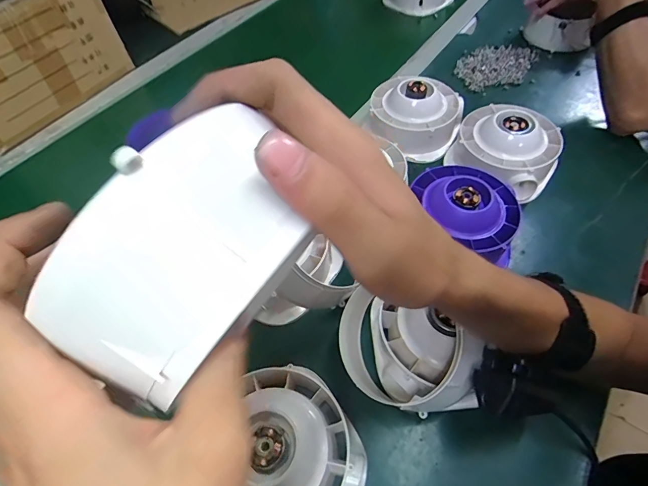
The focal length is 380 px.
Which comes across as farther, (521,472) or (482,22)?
(482,22)

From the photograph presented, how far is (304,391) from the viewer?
365 mm

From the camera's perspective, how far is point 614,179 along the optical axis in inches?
19.64

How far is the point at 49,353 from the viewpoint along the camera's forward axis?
11.5 cm

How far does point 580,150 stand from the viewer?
52.5 centimetres

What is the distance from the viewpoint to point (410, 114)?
0.53 metres

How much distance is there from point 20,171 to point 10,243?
0.67 m

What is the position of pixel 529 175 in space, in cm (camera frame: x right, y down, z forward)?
(25.6, -8.4, 45.9)

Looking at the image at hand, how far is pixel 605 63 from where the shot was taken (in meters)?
0.51

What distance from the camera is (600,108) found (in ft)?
1.78

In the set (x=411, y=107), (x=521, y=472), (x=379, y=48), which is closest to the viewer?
(x=521, y=472)

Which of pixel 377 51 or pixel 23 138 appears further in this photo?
pixel 377 51

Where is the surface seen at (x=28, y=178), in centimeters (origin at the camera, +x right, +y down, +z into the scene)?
(-50.1, -11.0, 65.7)

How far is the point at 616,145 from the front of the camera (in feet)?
1.77

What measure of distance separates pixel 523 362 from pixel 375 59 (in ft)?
5.20

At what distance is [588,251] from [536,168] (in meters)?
0.12

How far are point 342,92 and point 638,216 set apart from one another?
1520 millimetres

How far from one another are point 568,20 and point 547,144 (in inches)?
13.07

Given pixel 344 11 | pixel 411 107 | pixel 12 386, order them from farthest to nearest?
pixel 344 11 → pixel 411 107 → pixel 12 386

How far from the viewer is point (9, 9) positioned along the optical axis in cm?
54.6

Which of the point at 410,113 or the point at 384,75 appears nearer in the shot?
the point at 410,113

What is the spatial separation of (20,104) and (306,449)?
2.201ft

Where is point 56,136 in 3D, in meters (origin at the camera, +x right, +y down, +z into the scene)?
(-0.449, -0.179, 0.647)
